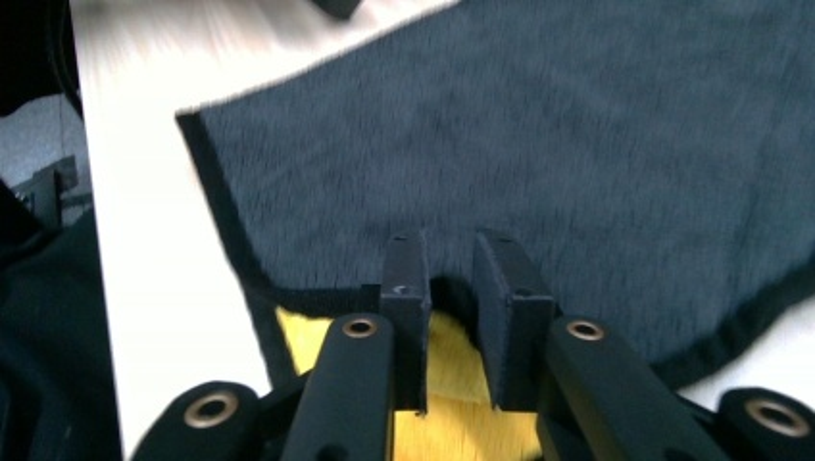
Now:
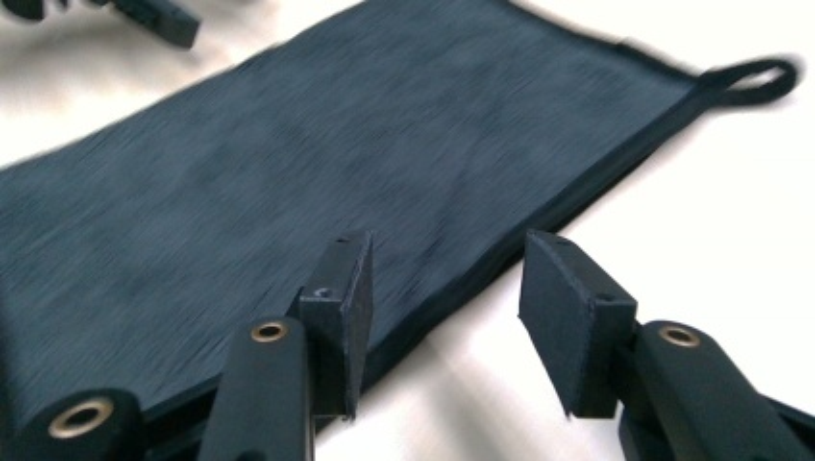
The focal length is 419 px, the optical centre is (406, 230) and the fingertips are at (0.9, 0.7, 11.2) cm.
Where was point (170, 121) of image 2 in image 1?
[387, 59]
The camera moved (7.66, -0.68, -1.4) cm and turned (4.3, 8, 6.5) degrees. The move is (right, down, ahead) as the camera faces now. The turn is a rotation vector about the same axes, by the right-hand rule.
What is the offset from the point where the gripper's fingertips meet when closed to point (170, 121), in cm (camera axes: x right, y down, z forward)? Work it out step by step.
Same point in image 1: (387, 59)
Lens distortion: small
Corrected for the turn = (387, 59) rotated by (-4.3, -8, -6.5) degrees = (312, 98)
Parallax in x = 312 - 170 = 142 px
Pixels from centre = 312 - 406 = -94 px
Depth = (focal length * move right - pixels from centre * move ahead) / parallax = (419 * 7.66 - (-94) * (-1.4)) / 142 = (3209.54 - 131.6) / 142 = 3077.94 / 142 = 21.7 cm
Right of the camera ≈ -12.4 cm
Down from the camera ≈ -5.7 cm
From the fingertips = (right, down, depth) - fingertips = (-12.4, -5.7, 21.7) - (0.9, 0.7, 11.2) = (-13.3, -6.4, 10.5) cm
If I closed now, would that point be between the fingertips? no
